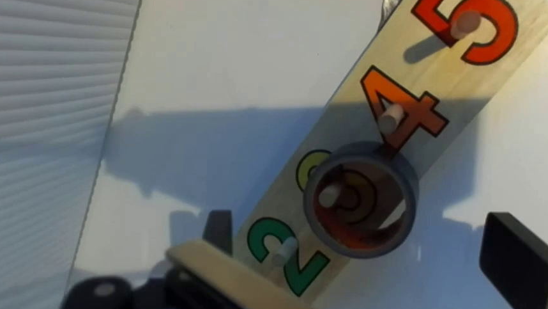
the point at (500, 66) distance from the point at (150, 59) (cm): 17.3
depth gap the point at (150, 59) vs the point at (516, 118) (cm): 5.5
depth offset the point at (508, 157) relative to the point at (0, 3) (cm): 3.7
